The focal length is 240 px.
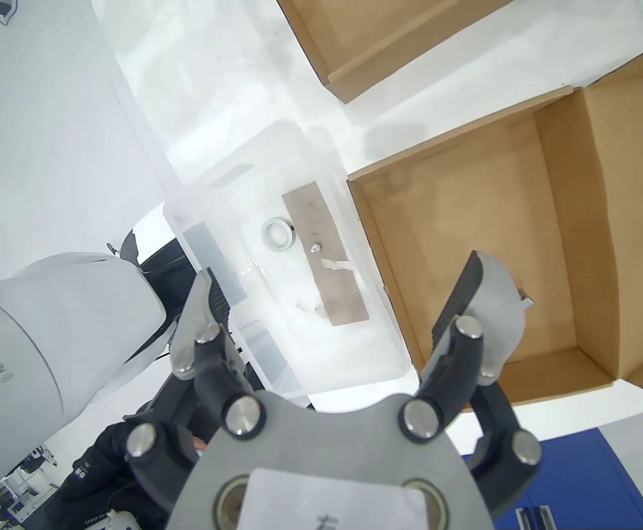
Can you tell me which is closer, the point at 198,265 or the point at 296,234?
the point at 198,265

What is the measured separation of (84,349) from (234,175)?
312 millimetres

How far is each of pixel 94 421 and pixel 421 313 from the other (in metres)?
3.132

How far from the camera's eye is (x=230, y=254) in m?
0.392

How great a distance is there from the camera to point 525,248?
0.943ft

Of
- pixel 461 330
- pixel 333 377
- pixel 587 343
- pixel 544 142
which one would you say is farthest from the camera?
pixel 333 377

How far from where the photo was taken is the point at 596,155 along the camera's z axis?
20.0 cm

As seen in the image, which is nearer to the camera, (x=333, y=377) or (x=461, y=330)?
(x=461, y=330)

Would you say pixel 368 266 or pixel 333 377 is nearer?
pixel 368 266

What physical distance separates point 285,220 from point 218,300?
255 millimetres

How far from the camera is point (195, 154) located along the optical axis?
14.04 inches

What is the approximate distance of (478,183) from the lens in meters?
0.279

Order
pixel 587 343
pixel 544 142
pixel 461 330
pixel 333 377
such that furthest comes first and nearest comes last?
1. pixel 333 377
2. pixel 587 343
3. pixel 544 142
4. pixel 461 330

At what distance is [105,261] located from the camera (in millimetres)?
382

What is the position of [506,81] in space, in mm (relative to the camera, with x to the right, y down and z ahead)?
(191, -184, 250)

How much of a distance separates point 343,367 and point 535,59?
46.8 cm

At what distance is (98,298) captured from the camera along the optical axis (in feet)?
1.116

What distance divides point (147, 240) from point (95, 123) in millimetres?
928

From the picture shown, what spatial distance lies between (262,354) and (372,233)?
236mm

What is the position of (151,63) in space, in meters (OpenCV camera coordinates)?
(-0.262, -0.278, 0.330)

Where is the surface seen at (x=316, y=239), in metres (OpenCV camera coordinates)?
(-0.016, -0.019, 0.352)

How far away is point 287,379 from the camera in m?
0.361

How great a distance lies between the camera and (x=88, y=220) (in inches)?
54.78
